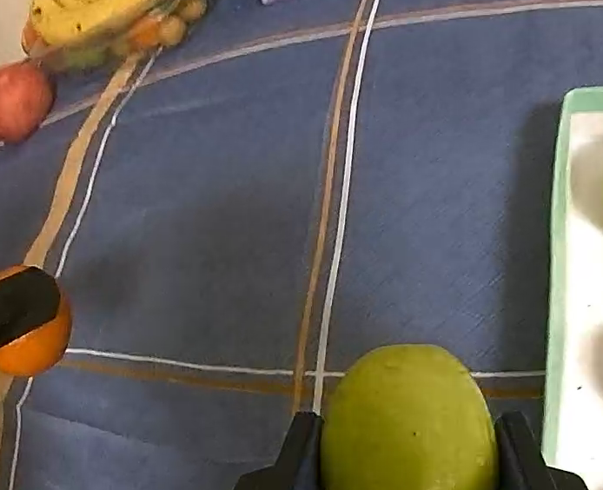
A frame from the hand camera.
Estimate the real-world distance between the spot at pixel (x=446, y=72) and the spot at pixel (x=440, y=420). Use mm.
roughly 226 mm
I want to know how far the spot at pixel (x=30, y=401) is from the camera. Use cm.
About 28.8 cm.
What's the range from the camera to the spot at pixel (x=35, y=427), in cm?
27.7 cm from the camera.
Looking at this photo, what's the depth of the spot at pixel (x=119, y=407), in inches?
10.1 in from the camera.
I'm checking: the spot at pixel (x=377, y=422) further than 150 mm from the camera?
nope
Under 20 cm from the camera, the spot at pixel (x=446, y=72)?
nope
